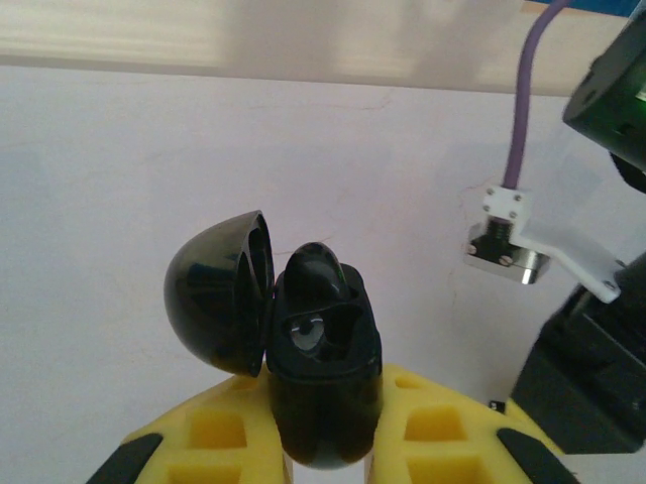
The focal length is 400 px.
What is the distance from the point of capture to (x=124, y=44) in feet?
1.457

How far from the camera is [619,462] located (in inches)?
9.47

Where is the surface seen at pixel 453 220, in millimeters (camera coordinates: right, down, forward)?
(124, -20, 378)

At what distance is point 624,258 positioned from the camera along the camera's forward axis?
0.394 metres

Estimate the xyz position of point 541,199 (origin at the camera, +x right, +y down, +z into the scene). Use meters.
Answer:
(0.244, -0.047, 0.441)

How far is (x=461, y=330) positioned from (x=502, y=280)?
7.4 cm

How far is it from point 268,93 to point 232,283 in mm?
451

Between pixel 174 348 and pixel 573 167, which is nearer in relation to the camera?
pixel 174 348

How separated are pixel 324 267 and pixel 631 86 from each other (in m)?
0.130

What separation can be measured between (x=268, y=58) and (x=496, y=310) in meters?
0.410

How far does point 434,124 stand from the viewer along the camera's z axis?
512 millimetres

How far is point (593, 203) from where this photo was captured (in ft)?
1.515

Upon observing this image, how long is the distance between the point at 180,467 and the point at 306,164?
1.145 ft

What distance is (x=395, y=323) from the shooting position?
10.96 inches

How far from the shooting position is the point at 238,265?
68 mm

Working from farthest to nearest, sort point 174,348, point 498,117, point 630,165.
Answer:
point 498,117, point 174,348, point 630,165

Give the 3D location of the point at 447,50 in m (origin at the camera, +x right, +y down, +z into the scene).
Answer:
(0.188, -0.289, 0.598)

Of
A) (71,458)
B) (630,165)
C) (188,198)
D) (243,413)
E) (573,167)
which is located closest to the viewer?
(243,413)

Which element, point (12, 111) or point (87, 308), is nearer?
point (87, 308)

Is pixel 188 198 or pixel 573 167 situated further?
pixel 573 167

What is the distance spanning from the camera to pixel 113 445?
191 millimetres

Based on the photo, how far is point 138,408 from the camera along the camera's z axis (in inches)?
8.05

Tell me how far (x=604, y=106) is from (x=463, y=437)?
0.136 metres
